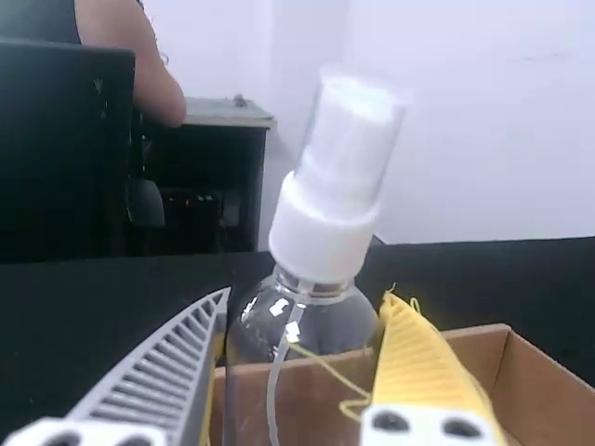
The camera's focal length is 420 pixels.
The point at (424, 217) appears at a camera distance of 116.0 centimetres.
The distance between the lens and the point at (394, 282) is 40.4 centimetres.
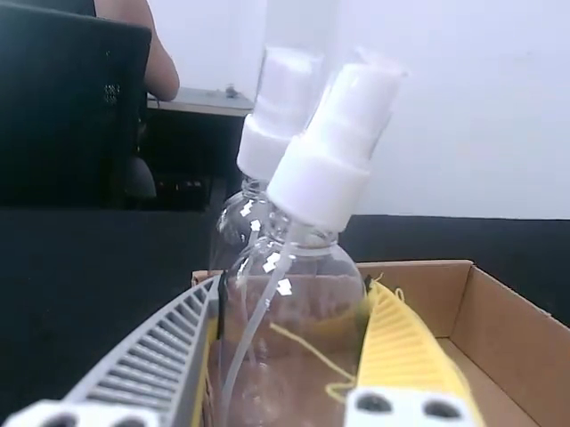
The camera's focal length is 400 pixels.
The point at (167, 288) appears at a camera distance of 29.2 centimetres.
The distance between the lens and the point at (19, 124) is 53.9 centimetres.
